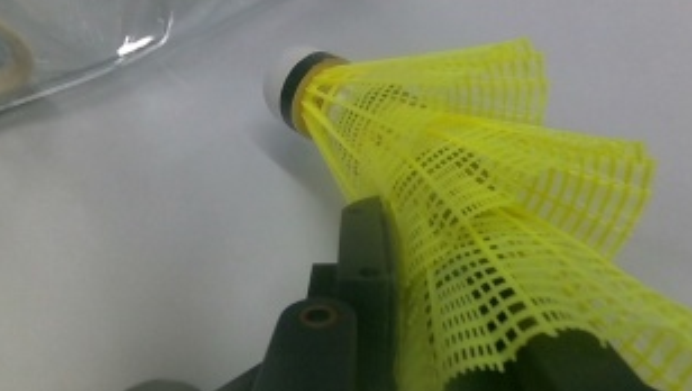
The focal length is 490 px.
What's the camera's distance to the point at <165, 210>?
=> 157 millimeters.
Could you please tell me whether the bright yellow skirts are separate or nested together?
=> They are nested together in a stack, with their flared ends fanned out.
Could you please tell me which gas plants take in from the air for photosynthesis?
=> Carbon dioxide
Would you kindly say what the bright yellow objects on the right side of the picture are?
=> They are yellow badminton shuttlecocks.
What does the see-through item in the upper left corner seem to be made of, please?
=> It seems to be made of clear plastic.
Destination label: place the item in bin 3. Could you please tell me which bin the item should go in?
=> Bin 3
